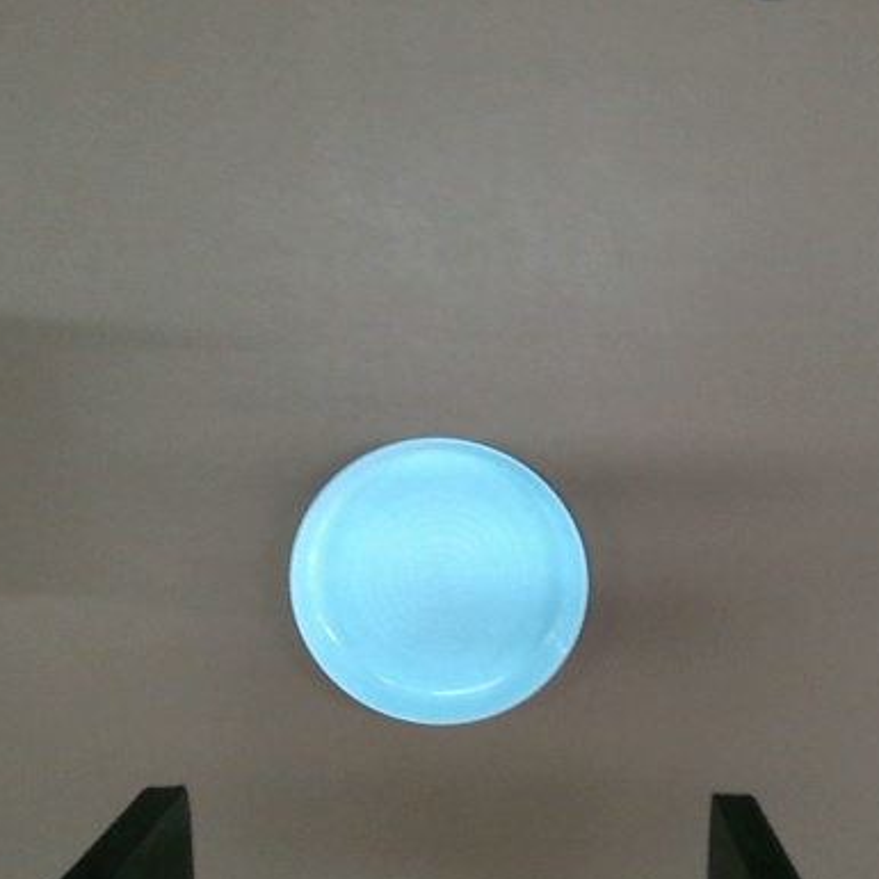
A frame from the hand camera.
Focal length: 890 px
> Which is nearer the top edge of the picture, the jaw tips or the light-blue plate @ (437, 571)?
The light-blue plate @ (437, 571)
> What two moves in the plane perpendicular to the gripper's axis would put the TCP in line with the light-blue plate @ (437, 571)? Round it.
0.04 m to the left / 0.04 m down
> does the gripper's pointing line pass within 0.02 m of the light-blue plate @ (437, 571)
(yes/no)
No
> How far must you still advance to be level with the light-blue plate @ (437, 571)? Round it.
Around 0.40 m
